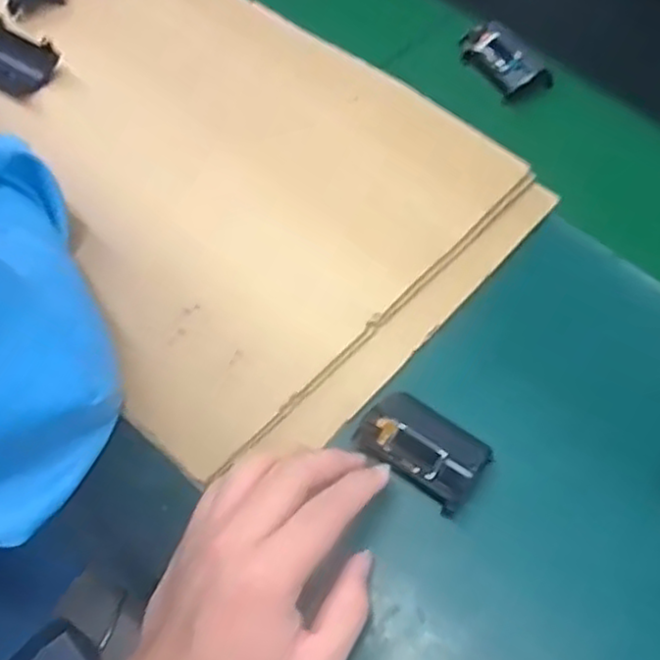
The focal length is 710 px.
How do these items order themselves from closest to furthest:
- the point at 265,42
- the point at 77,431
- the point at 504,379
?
the point at 77,431 < the point at 504,379 < the point at 265,42

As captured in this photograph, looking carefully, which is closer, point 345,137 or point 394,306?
point 394,306

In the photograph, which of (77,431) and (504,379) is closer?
(77,431)

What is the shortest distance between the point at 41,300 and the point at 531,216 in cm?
30.5

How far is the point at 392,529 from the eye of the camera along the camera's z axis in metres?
0.386

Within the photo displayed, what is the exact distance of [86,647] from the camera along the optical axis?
30.6 centimetres

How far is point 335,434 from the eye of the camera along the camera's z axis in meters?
0.413

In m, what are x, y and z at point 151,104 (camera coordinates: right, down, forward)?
(-0.136, -0.172, 0.569)

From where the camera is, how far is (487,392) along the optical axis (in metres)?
0.428

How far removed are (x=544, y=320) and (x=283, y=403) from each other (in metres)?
0.175

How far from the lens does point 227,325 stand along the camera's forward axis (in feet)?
1.488

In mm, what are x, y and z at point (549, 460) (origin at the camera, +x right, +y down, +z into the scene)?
(129, 77, 403)

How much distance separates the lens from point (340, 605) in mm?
339

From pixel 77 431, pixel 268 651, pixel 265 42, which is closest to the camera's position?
pixel 268 651

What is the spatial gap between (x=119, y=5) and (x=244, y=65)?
141 millimetres

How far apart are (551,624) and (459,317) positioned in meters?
0.191

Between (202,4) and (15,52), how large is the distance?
0.506ft

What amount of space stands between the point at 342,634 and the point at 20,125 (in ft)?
1.475

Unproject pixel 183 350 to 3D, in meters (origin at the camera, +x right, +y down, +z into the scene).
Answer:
(-0.090, 0.013, 0.444)

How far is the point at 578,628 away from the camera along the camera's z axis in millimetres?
363

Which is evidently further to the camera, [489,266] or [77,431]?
[489,266]

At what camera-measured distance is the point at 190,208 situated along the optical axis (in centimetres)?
51.1

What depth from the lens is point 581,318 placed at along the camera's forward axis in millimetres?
444
